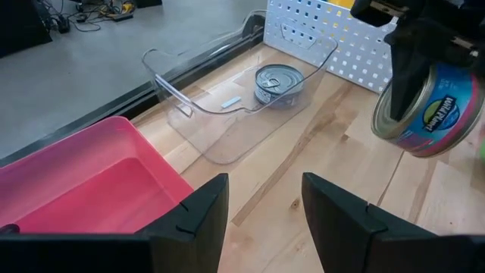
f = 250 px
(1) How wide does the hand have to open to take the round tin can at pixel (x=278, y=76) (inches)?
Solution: about 2.9 inches
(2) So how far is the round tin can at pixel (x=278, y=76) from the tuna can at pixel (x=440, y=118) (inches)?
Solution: about 10.4 inches
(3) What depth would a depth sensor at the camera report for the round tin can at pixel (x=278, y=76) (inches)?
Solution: about 16.5 inches
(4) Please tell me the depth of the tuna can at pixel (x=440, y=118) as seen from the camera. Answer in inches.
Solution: about 7.5 inches
